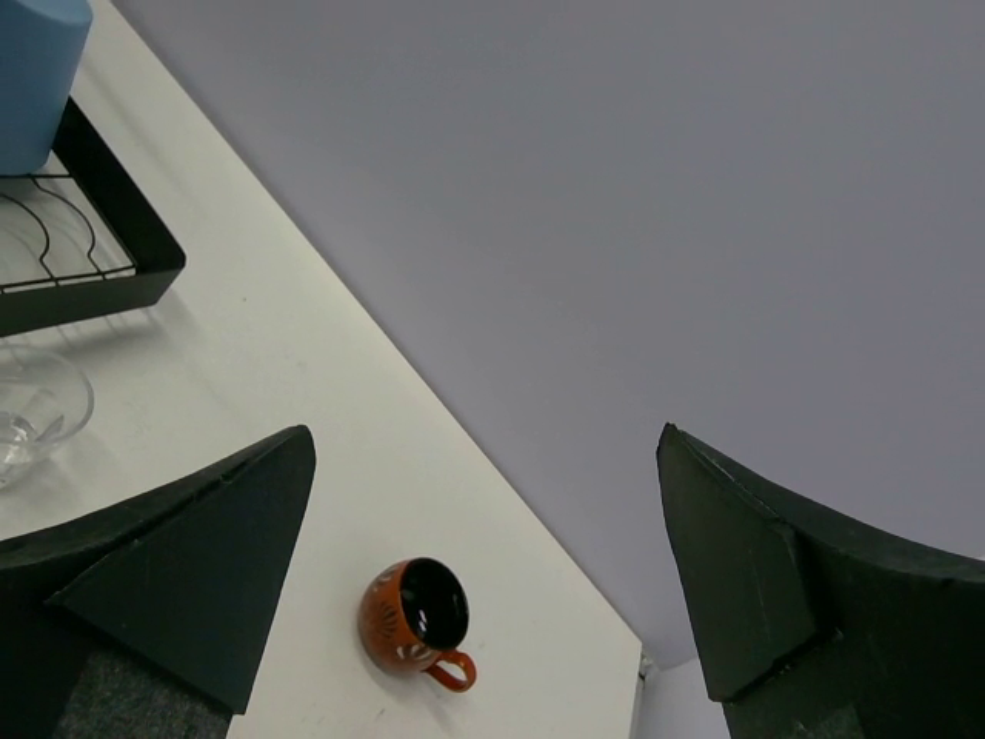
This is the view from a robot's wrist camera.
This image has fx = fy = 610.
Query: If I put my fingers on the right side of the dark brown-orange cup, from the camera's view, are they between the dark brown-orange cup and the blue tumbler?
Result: no
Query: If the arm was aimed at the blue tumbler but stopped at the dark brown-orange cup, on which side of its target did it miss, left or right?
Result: right
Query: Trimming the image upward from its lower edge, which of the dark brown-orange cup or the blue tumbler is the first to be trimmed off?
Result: the dark brown-orange cup
